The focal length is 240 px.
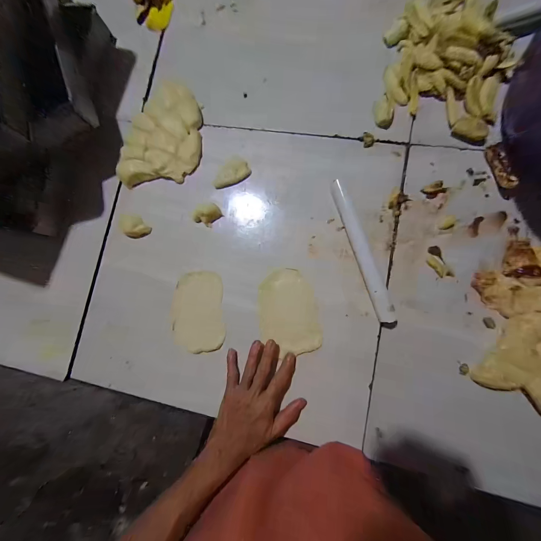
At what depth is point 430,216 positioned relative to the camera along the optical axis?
14.91 inches

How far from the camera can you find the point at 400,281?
37.7 centimetres

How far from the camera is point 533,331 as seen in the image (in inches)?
12.99

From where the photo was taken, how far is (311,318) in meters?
0.386

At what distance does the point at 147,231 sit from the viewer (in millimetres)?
433

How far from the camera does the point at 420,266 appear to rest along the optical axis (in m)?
0.371

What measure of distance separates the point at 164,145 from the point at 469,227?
53.6 centimetres

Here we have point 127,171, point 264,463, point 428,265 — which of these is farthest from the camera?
point 127,171

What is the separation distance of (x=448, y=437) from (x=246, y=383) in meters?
0.289

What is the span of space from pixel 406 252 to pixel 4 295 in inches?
25.39

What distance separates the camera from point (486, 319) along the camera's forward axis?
352 mm

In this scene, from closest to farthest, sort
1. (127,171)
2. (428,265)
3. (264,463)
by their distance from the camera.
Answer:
(264,463) → (428,265) → (127,171)

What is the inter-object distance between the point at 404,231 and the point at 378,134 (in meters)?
0.176

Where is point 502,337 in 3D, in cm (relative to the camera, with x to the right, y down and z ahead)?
(33.4, 9.6, 34.2)

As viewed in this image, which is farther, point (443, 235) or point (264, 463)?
point (443, 235)

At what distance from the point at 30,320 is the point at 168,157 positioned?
1.293ft

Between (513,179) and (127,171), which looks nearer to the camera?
(513,179)

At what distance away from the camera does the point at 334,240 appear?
40.2cm

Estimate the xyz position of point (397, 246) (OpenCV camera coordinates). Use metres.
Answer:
(0.203, -0.038, 0.379)

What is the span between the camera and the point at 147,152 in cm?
43.8

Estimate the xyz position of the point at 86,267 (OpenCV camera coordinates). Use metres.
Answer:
(-0.403, -0.007, 0.522)

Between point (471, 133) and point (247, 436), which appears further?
point (471, 133)

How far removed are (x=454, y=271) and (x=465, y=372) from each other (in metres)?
0.149
